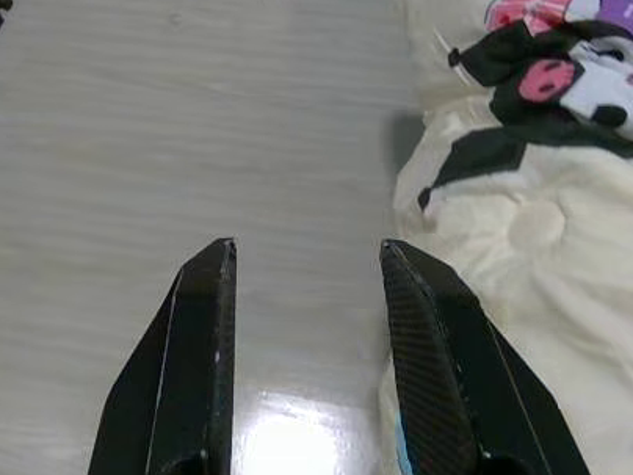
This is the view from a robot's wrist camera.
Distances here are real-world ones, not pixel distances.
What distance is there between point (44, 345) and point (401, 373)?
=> 77.3 cm.
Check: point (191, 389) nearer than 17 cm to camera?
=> Yep.
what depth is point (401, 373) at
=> 10.2 cm.
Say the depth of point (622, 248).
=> 34.1 cm.
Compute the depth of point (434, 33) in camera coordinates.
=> 57.0 cm.
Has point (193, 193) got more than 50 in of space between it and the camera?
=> Nope.
